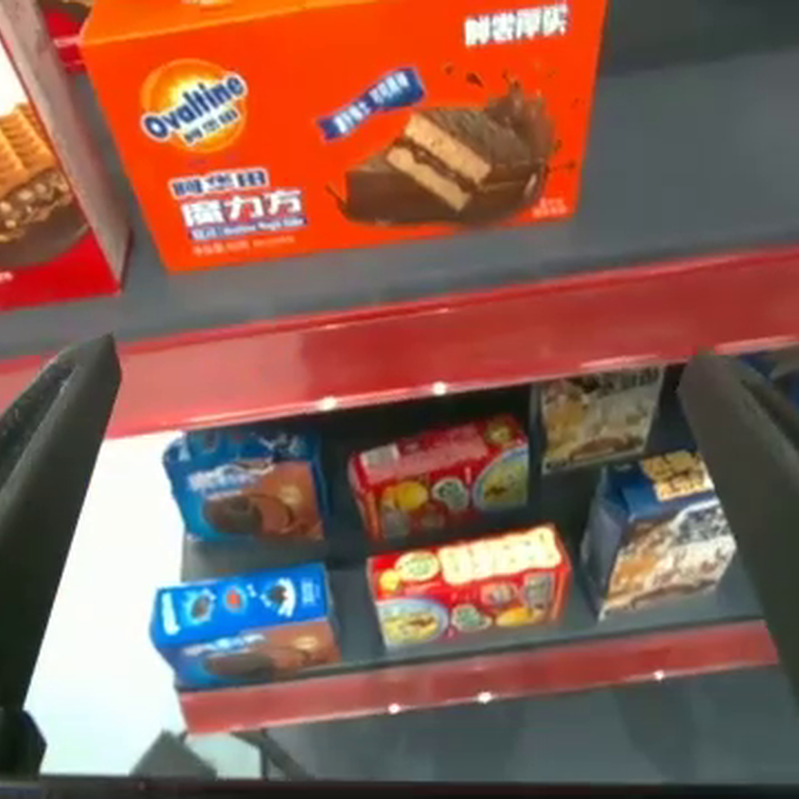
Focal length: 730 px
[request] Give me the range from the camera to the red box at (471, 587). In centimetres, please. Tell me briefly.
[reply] The depth of the red box at (471, 587) is 52.7 cm.
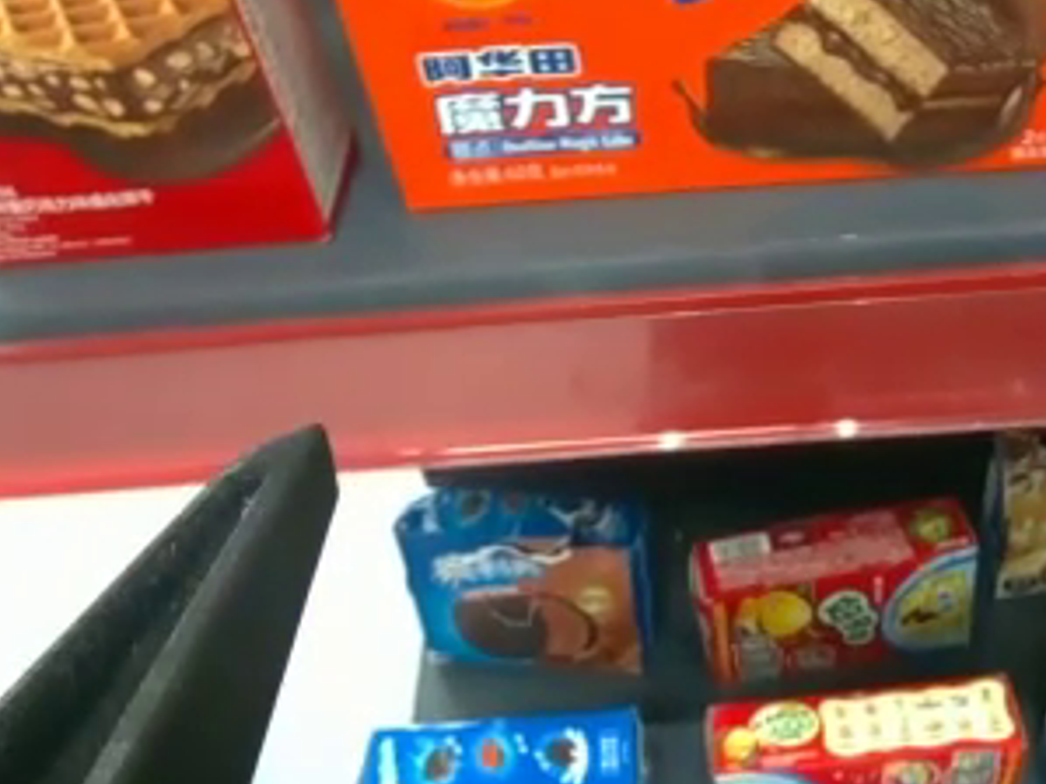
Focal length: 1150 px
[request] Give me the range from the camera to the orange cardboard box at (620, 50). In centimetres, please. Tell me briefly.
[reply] The depth of the orange cardboard box at (620, 50) is 24.8 cm.
